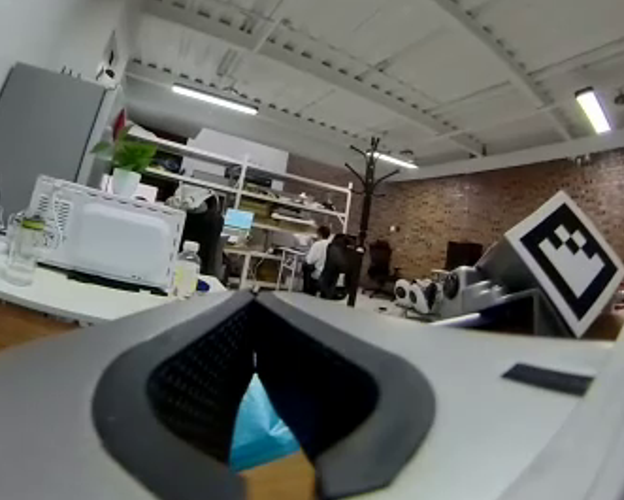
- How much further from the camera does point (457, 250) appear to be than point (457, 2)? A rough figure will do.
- 2.8 m
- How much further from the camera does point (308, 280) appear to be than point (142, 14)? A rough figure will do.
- 2.2 m
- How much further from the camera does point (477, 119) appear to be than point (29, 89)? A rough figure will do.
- 2.8 m
